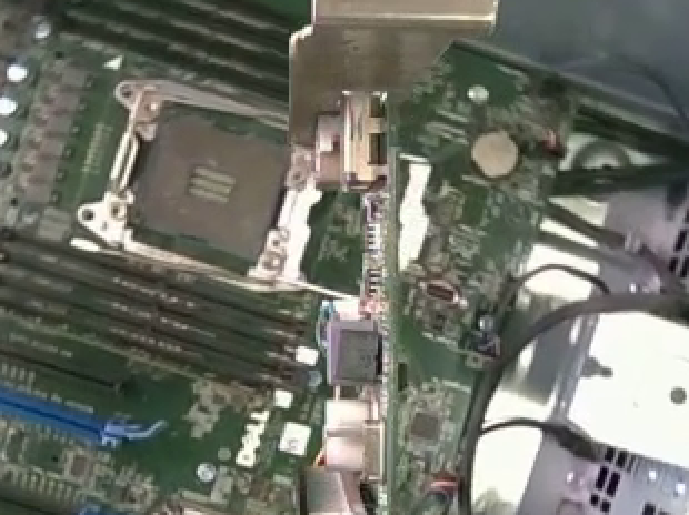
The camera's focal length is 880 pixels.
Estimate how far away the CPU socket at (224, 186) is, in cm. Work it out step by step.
Real size ~ 8.6 cm
Endpoints: (116, 159), (310, 208)
Apparent size = sqrt((310 - 116)**2 + (208 - 159)**2) = 200 px
Depth = focal length * real size / apparent size = 880 * 8.6 / 200 = 37.8 cm
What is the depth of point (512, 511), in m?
0.41
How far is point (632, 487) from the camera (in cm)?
36.2
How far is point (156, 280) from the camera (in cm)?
37.9
